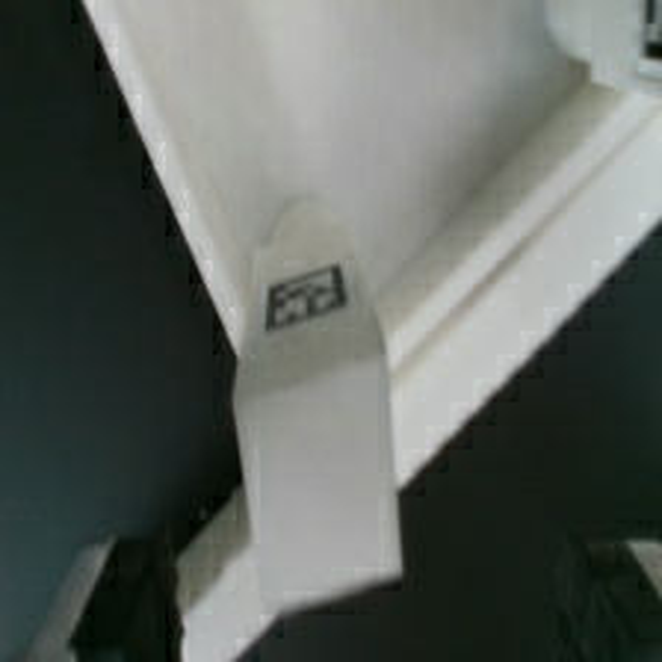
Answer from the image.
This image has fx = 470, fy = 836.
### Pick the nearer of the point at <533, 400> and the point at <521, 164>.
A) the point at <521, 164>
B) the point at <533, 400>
A

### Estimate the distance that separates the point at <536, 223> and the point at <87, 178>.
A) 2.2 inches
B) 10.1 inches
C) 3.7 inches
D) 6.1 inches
D

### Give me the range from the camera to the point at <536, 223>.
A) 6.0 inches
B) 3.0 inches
A

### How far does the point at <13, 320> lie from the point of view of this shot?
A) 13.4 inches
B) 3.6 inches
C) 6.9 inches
C

